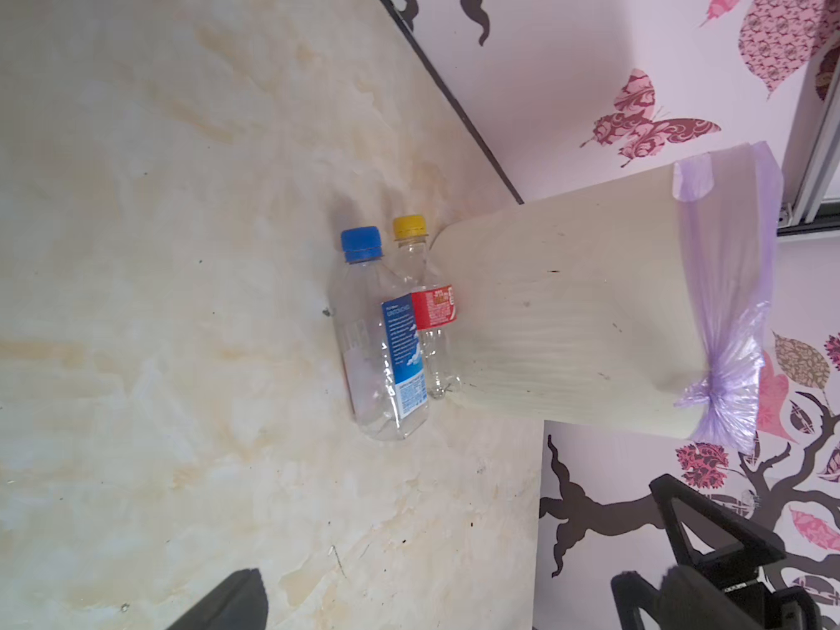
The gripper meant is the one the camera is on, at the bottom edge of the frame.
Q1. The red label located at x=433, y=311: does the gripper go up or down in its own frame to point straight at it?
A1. Down.

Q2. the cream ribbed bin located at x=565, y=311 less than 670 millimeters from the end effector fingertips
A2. Yep.

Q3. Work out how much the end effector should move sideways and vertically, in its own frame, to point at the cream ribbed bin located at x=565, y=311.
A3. 96 millimeters to the right and 41 millimeters down.

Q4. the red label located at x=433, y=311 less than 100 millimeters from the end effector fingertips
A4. Nope.

